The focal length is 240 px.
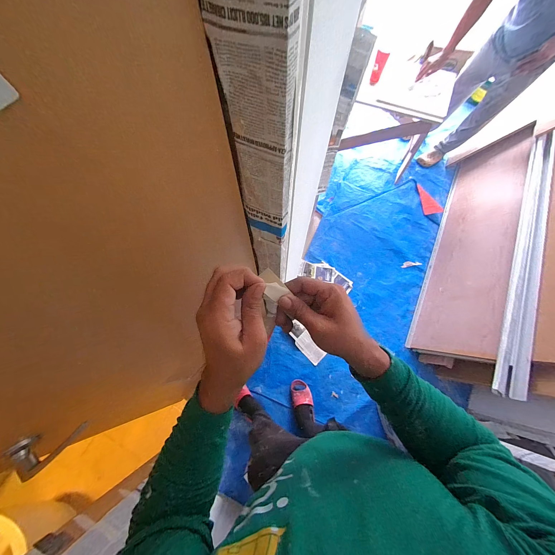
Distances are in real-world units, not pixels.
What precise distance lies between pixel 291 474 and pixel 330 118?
2.041 feet

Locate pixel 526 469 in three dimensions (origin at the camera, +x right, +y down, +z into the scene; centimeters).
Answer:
(28.0, 21.6, 27.4)

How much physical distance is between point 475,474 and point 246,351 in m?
0.29

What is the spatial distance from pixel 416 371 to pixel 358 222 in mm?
1062

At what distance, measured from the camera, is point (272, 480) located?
0.31m

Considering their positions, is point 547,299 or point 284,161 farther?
point 547,299

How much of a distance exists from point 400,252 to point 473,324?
676 millimetres

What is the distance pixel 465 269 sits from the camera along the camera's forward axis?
1423 mm

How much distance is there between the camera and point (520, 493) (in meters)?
0.23

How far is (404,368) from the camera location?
323mm

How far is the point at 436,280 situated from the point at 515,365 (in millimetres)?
657

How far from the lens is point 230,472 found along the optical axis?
1223 millimetres

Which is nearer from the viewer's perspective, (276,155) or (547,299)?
(276,155)

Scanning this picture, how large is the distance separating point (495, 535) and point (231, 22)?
1.566ft

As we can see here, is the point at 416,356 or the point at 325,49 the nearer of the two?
the point at 325,49

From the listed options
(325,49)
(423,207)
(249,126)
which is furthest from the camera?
(423,207)

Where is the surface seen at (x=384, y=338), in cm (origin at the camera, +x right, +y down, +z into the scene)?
(67.3, 38.5, 152.8)

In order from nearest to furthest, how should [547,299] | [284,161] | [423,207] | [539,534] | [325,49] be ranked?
[539,534] < [284,161] < [325,49] < [547,299] < [423,207]

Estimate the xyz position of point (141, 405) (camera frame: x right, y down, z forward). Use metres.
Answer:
(-0.436, 0.413, 0.783)

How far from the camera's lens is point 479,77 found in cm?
152.2

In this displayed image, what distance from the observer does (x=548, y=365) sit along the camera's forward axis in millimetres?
914

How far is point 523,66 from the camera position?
4.273 ft

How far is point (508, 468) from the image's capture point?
270 millimetres
